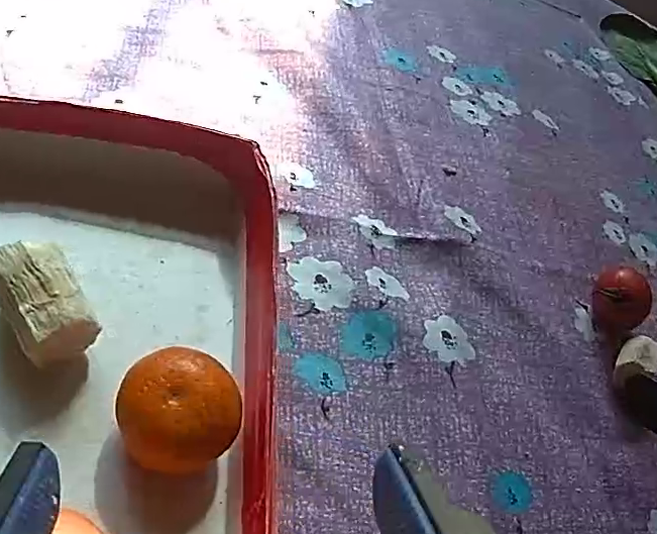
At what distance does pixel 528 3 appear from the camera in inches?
20.14

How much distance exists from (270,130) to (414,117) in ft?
0.285

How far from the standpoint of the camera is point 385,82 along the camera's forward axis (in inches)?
13.45

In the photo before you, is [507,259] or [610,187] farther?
[610,187]

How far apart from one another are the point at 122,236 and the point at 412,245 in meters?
0.123

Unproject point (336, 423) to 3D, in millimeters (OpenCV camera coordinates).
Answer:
(4, 53, 207)

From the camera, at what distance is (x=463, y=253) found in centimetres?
27.4

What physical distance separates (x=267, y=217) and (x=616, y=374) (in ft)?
0.567

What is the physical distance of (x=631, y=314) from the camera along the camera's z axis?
26.9 cm

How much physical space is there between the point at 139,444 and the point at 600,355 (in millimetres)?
214

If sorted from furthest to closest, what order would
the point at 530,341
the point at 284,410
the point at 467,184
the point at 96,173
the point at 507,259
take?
1. the point at 467,184
2. the point at 507,259
3. the point at 530,341
4. the point at 96,173
5. the point at 284,410

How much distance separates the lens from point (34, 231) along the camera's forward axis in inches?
8.19

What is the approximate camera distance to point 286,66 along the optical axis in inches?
12.47

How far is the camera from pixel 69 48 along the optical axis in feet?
0.909

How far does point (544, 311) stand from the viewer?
0.900 ft

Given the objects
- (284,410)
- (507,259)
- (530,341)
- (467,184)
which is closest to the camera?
(284,410)

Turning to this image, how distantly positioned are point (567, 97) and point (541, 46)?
66 millimetres

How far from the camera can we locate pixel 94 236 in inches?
8.47

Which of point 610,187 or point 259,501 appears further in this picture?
point 610,187

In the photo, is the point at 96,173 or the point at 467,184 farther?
the point at 467,184

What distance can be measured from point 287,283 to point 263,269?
31mm

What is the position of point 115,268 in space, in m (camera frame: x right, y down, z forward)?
(-0.075, 0.000, 0.211)

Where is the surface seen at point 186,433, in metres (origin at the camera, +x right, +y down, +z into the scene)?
(-0.038, 0.045, 0.160)
